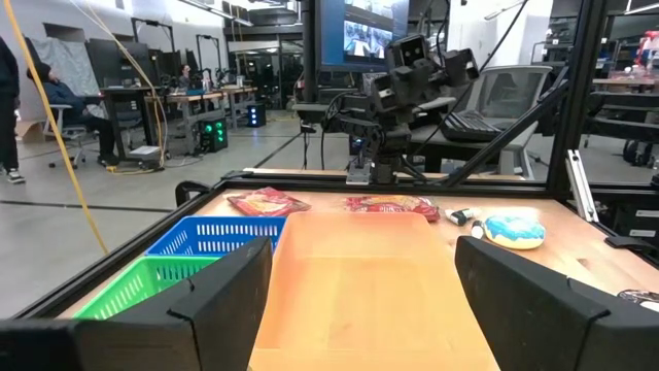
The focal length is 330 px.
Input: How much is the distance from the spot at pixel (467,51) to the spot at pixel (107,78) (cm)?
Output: 411.2
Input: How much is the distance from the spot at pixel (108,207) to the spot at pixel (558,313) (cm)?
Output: 349.0
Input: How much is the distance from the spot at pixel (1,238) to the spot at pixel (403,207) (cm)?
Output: 307.5
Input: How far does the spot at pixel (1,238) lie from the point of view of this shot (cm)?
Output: 238.3
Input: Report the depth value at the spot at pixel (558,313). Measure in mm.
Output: 65
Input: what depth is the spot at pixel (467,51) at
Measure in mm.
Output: 545
